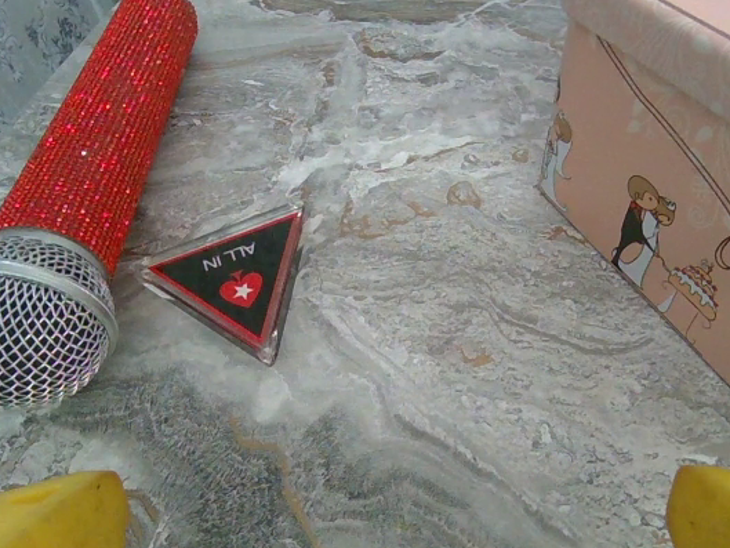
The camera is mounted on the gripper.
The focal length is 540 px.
Tell me how much more distant the red glitter microphone at pixel 90,144 is than point 28,330. Use a full sentence.
Taking point 28,330 as the reference, the red glitter microphone at pixel 90,144 is farther away by 54 millimeters.
How much depth separates point 485,421 from the black-and-red triangular badge at pixel 235,279? Use a full sentence.
From the viewpoint, the black-and-red triangular badge at pixel 235,279 is farther than point 485,421 by approximately 37 millimeters.
Camera-to-point 334,416 range? Use a full sentence.
The distance between the lens and point 334,416 is 163 millimeters.
Tell me the distance from the viewpoint to point 570,14. Use a full sentence.
In this image, the depth of point 570,14 is roughly 158 millimeters.
